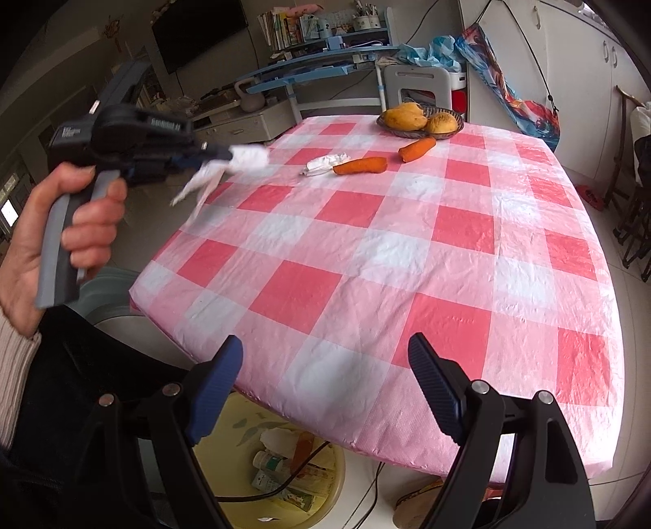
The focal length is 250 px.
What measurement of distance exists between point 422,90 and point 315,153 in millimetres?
1001

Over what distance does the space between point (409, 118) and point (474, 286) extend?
0.988ft

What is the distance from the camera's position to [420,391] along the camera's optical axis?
12.3cm

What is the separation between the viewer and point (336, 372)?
0.143 metres

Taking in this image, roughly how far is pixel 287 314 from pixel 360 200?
0.467 feet

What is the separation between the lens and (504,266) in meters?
0.160

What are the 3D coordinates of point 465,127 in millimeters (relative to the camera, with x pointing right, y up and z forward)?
(247, 257, 334)

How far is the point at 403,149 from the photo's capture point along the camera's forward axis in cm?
27.9

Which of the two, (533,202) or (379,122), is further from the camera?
(379,122)

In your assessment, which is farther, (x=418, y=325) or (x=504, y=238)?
(x=504, y=238)

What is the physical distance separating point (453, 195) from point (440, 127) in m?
0.159

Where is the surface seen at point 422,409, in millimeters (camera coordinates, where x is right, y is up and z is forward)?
(53, -75, 116)

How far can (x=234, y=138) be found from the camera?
1547 mm

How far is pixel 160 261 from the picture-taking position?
259mm

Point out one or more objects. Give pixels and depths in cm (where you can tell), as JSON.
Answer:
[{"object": "pink-checked tablecloth", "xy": [407, 252], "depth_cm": 19.2}, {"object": "yellow waste bin", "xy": [326, 484]}]

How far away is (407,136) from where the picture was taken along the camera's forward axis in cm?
32.9

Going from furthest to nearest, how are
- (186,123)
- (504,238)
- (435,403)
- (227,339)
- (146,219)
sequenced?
1. (146,219)
2. (504,238)
3. (186,123)
4. (227,339)
5. (435,403)

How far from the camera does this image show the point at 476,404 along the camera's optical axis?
6.3cm
